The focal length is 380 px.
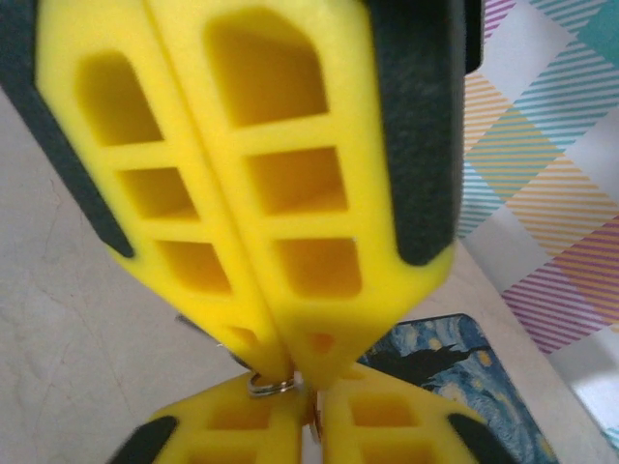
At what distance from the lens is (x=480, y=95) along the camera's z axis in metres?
0.502

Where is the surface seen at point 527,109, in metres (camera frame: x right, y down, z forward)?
(0.269, -0.150, 0.456)

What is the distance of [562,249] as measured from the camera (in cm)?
43.6

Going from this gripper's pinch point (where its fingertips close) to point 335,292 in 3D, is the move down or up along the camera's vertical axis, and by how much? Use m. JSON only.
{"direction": "up", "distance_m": 0.027}

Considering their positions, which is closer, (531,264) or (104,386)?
(104,386)

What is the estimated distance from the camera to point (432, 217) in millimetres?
42

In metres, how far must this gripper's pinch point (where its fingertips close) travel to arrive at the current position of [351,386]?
0.021

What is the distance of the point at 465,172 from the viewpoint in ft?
1.725

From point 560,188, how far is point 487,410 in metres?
0.291

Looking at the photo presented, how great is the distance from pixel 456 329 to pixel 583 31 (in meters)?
0.357

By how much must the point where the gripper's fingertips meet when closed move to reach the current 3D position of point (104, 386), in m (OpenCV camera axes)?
(-0.134, 0.066, 0.157)

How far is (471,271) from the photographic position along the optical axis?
0.499 metres

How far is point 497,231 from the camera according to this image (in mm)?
496

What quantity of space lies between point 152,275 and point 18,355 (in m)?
0.254

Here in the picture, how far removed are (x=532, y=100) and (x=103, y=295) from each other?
50.0 centimetres

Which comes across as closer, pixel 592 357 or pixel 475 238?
pixel 592 357

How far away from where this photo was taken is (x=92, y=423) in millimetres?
234

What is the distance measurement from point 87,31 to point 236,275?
32mm

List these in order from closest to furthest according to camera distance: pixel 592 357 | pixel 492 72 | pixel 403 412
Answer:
pixel 403 412 < pixel 592 357 < pixel 492 72

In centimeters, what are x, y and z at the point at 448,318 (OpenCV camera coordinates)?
(11.9, 7.1, 31.3)

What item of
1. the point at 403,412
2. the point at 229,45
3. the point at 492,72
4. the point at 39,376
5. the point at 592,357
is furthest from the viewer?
the point at 492,72

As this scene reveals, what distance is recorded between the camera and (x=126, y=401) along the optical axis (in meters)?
0.249

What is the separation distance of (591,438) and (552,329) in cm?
11.4

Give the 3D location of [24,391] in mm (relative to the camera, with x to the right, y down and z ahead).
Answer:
(-172, 97, 231)

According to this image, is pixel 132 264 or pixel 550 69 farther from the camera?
pixel 550 69

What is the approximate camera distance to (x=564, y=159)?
428 mm

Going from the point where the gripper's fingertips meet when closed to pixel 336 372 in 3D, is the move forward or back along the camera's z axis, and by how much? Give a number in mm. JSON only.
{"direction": "back", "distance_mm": 32}
